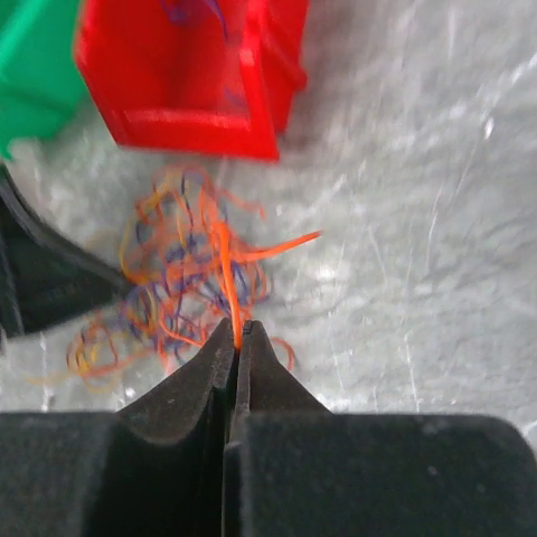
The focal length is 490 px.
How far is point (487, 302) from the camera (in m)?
0.263
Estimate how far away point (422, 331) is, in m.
0.276
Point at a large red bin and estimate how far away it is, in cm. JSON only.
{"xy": [196, 78], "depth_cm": 34.1}
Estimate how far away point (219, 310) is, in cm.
32.8
